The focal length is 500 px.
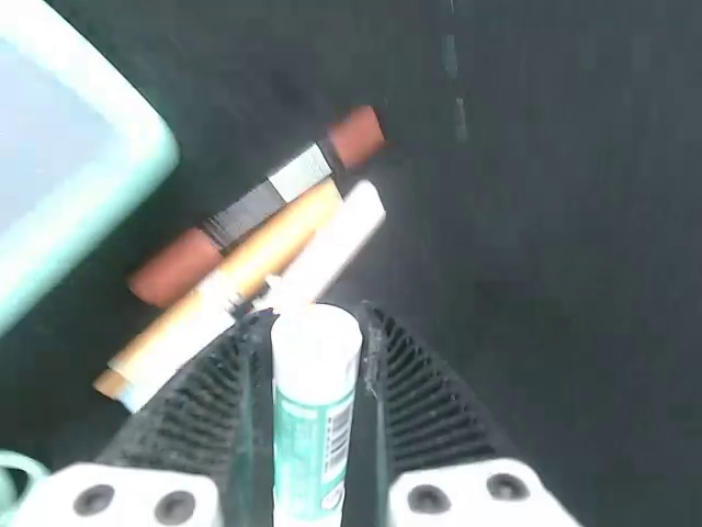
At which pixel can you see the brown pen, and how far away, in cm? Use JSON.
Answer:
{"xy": [257, 202], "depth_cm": 24.4}

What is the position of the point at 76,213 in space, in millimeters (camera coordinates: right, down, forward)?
(-124, -20, 231)

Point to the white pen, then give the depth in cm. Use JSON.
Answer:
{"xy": [329, 247], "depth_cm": 24.8}

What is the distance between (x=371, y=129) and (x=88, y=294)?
0.16m

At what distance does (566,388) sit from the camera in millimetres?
270

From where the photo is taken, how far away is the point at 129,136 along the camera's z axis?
0.23m

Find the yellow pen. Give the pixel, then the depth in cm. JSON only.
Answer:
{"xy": [236, 287], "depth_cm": 24.0}

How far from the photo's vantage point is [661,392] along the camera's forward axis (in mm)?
279

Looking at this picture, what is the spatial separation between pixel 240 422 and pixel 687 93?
309 millimetres

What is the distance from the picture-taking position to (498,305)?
265 mm

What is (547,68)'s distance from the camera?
10.57 inches

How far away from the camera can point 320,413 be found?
12.1 cm

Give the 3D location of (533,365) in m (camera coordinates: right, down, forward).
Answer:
(0.101, 0.058, 0.268)

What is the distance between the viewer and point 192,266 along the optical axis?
0.24m

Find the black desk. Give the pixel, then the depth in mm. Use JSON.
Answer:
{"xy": [570, 165], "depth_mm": 271}

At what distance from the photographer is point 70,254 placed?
0.23m

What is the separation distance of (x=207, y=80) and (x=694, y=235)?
277 millimetres

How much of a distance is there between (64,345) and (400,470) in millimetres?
205
